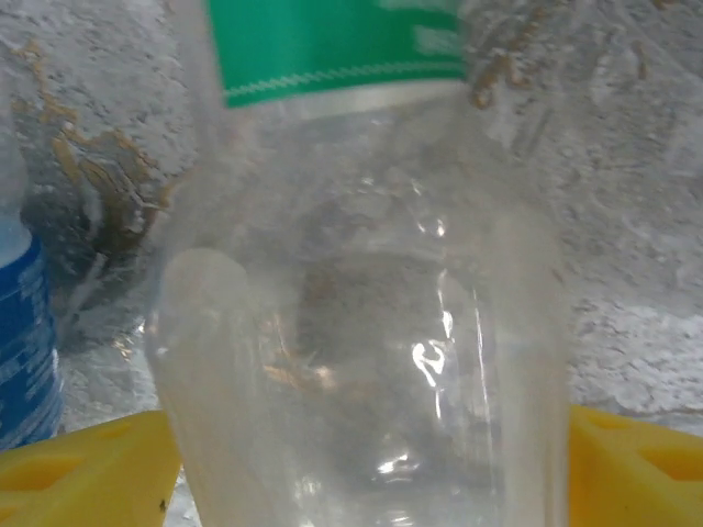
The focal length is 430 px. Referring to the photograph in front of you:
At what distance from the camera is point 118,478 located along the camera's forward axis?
0.07m

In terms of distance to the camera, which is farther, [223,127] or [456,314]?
[456,314]

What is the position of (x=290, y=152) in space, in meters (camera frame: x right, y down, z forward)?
(-0.014, -0.026, 0.098)

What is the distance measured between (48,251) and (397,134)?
3.46 inches

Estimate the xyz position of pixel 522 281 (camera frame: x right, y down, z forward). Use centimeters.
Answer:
(4.6, 0.5, 11.6)

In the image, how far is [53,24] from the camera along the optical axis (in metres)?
0.09

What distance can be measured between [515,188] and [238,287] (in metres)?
0.07

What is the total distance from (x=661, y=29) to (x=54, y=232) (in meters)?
0.15

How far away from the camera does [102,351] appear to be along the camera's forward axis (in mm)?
114

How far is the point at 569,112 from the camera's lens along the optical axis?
0.10 m

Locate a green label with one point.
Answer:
(341, 42)

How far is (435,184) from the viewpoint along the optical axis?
104 mm

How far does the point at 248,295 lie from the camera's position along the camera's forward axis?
11.1 centimetres

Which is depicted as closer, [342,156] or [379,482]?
[342,156]

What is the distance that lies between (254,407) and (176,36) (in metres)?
0.09

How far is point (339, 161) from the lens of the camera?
0.10m

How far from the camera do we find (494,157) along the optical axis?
102 mm

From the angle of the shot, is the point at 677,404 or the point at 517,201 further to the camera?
the point at 677,404
